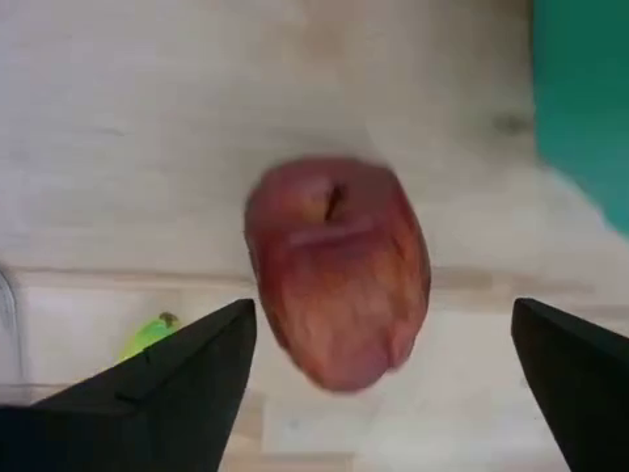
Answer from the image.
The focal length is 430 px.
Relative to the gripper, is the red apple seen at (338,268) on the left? yep
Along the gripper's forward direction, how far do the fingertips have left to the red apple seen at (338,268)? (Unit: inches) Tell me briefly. The axial distance from the jaws to the red apple seen at (338,268) is 0.4 in.
